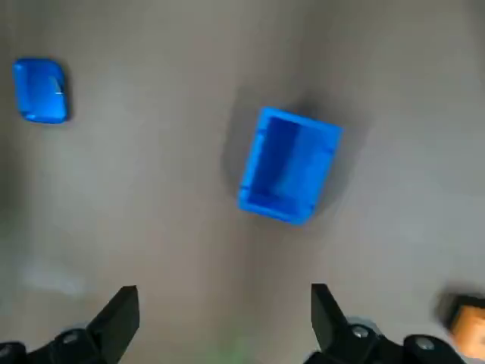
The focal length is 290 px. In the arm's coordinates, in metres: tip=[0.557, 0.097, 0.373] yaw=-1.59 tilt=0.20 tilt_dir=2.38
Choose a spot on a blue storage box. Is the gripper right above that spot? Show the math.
Blue storage box: pixel (288, 165)
Going straight down, the gripper lands at: (268, 159)
Error right in the image ≈ 0.033 m
Error up in the image ≈ -0.010 m
Image right, in the arm's axes = (cos(yaw), sin(yaw)) = (cos(-1.59), sin(-1.59)) = (-0.019, -1.000)
Image up, in the arm's axes = (-sin(yaw), cos(yaw)) = (1.000, -0.019)
Move = error right × image right + error up × image up = 0.033 × (-0.019, -1.000) + (-0.010) × (1.000, -0.019) = (-0.011, -0.033) m
New position = tip + move = (0.557, 0.097) + (-0.011, -0.033) = (0.546, 0.064) m
Distance to move = √((-0.011)² + (-0.033)²) = 0.035 m
Lined up (within 0.02 m)? 0.035 ≥ 0.02, so no
